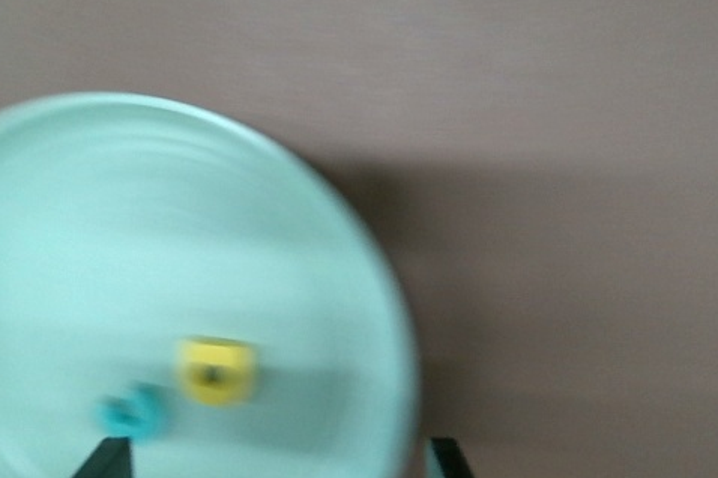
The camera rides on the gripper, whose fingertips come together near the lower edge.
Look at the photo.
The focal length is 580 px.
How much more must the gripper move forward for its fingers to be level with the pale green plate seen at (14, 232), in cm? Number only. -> 6.0
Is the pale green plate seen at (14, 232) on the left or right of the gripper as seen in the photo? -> left
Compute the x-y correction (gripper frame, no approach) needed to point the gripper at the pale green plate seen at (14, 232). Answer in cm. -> left: 10.4; up: 5.9
